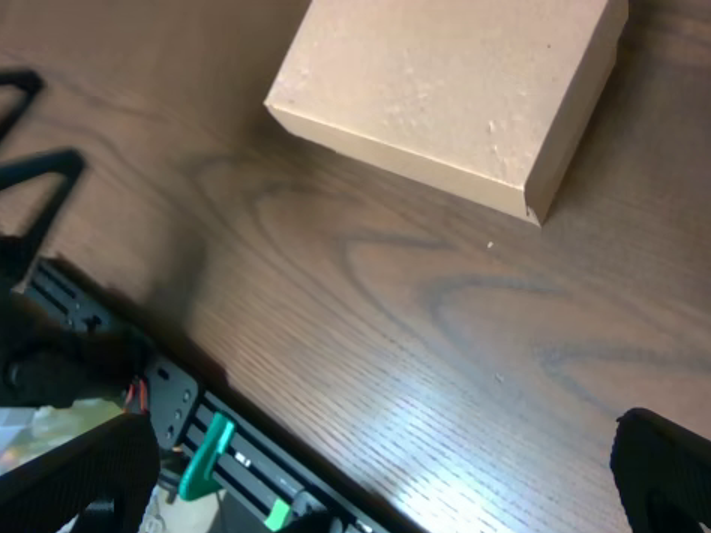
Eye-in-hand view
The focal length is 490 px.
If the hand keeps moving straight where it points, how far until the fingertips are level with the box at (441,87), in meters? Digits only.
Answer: 0.239
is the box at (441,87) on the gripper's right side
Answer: yes
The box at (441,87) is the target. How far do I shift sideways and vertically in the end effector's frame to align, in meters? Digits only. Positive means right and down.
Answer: 0.036, -0.048
